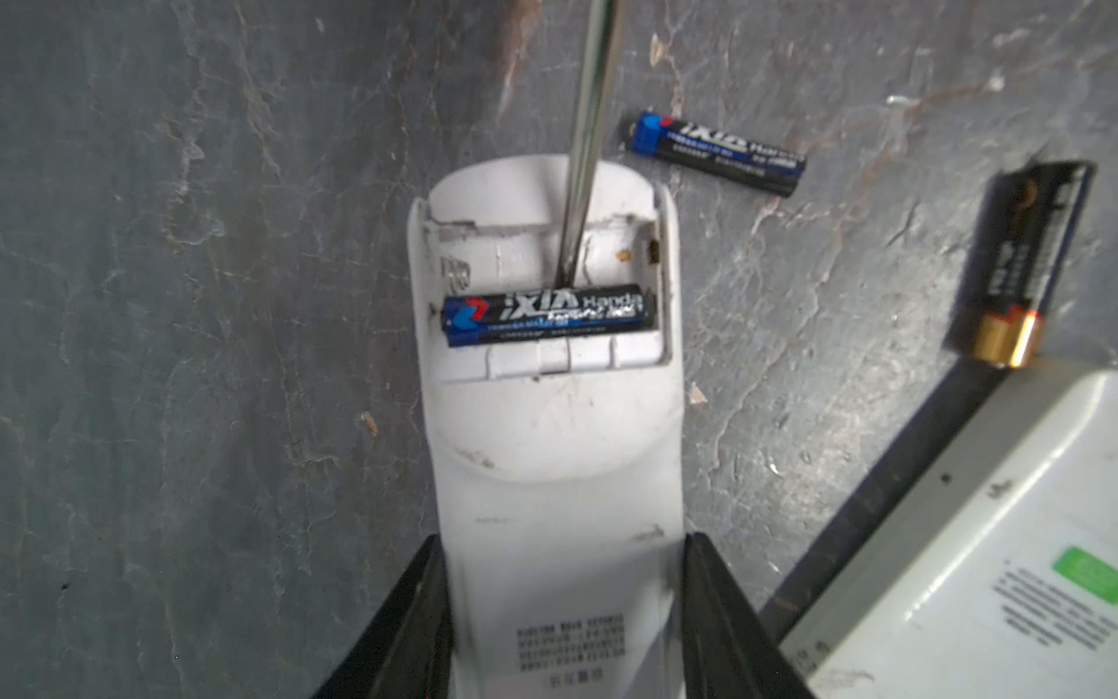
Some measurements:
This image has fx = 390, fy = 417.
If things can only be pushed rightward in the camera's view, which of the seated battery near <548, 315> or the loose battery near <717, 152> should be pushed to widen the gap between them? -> The loose battery
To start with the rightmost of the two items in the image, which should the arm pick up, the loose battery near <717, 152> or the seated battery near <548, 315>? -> The loose battery
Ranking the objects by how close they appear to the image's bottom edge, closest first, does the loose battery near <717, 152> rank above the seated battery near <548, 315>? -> No
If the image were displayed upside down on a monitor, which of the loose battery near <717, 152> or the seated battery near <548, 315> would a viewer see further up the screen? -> The seated battery
